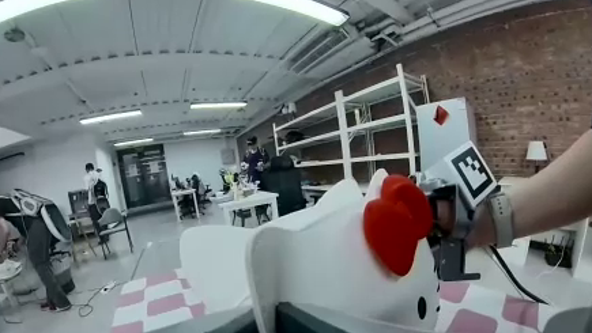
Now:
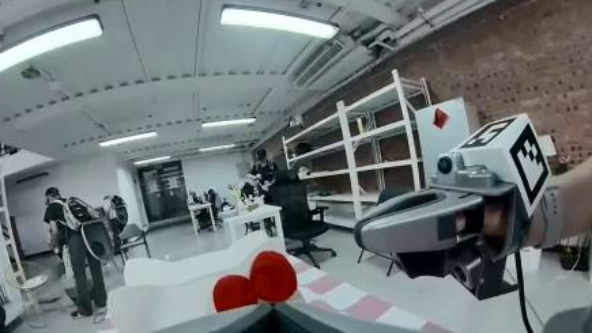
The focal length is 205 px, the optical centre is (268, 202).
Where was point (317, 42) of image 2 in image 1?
[322, 28]
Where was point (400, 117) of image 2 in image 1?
[400, 111]
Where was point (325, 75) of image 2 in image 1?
[324, 64]
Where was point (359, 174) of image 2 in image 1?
[353, 165]
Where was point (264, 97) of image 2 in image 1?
[258, 81]
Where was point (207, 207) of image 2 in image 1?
[190, 193]
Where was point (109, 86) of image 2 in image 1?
[96, 57]
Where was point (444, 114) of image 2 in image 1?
[445, 112]
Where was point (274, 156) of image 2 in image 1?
[263, 144]
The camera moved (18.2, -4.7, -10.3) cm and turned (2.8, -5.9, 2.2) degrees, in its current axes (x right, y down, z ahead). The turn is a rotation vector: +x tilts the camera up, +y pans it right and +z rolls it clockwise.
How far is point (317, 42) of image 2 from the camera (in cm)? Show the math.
In image 1: (322, 28)
Lens distortion: too large to triangulate
Estimated depth ≈ 249.0 cm
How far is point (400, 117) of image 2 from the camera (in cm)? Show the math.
In image 1: (400, 111)
Lens distortion: too large to triangulate
Estimated depth ≈ 253.2 cm
